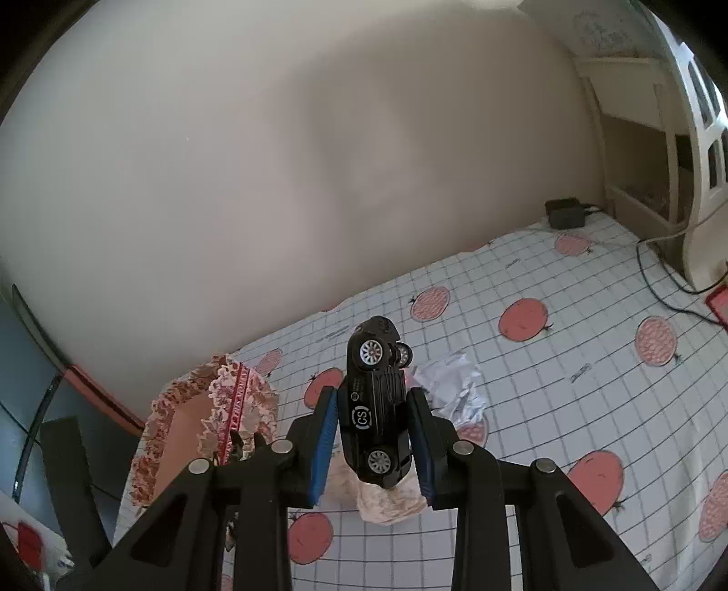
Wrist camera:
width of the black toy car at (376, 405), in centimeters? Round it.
3 cm.
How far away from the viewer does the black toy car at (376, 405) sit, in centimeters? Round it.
10 cm.
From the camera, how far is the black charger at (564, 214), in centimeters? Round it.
35 cm.
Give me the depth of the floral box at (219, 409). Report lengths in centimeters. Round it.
30 cm.
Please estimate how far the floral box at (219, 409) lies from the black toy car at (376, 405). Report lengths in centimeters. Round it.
29 cm.
